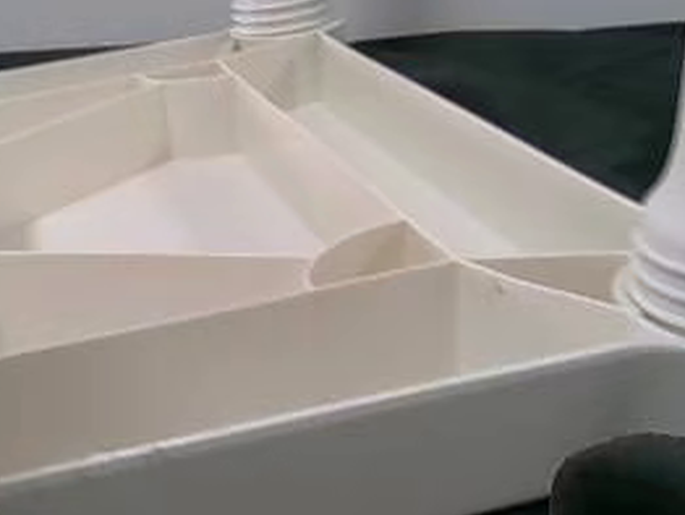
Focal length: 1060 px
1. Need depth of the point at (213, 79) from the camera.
Close to 17in.
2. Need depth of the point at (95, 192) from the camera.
Close to 16in.
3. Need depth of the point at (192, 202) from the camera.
Close to 15in.
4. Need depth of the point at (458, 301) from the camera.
Close to 10in.
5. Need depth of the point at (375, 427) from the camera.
Close to 8in.
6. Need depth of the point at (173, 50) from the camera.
Close to 18in.
